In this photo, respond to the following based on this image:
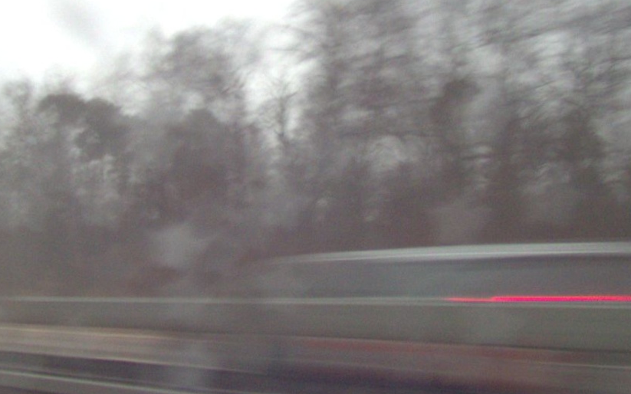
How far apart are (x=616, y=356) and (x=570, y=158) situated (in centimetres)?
2528

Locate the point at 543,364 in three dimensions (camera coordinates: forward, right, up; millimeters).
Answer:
(3320, 956, -696)

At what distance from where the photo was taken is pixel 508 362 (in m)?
3.44

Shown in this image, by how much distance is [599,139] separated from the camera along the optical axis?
124ft

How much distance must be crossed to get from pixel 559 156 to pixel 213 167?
2333 centimetres

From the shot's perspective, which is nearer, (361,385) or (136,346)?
(136,346)

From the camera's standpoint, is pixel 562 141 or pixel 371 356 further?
pixel 562 141

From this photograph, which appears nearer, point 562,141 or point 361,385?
point 361,385

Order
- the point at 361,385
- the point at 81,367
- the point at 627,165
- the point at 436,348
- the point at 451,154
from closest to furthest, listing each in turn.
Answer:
1. the point at 436,348
2. the point at 361,385
3. the point at 81,367
4. the point at 627,165
5. the point at 451,154

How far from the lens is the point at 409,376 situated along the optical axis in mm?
3686

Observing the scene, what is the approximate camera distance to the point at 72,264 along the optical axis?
1961 inches

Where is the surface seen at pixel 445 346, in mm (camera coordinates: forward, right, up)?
(3528, 587, -668)

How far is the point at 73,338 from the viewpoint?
5.06 metres

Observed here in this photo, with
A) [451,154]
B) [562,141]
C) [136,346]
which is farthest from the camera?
[451,154]

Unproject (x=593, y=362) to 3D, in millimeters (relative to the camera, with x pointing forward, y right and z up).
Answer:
(3169, 1103, -651)

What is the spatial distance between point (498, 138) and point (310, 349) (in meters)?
26.5

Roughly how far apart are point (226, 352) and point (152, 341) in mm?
585

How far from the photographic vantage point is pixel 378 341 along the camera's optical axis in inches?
146

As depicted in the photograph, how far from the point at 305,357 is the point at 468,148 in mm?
26027

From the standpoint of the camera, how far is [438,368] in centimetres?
352

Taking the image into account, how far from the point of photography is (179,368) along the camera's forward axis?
12189mm

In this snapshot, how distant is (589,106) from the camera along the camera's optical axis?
1235 inches

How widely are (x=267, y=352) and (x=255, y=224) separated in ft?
2.28
